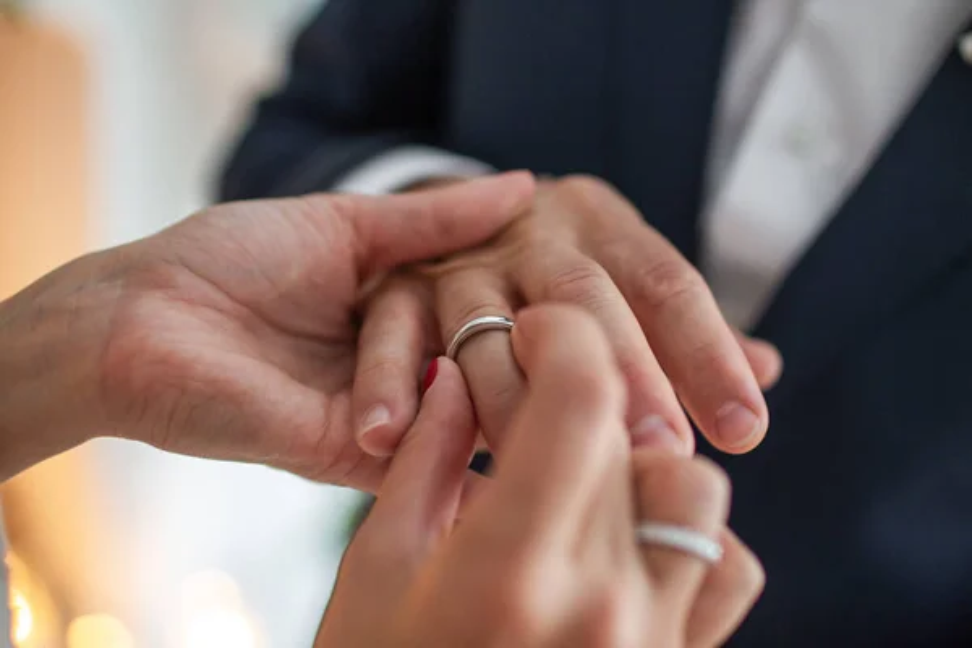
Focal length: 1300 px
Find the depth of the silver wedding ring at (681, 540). 10.8in from the camera.
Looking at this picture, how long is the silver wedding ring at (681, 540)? My estimate is 0.7in.
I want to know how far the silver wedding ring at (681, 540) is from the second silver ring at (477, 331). Straight line: 4.1in.
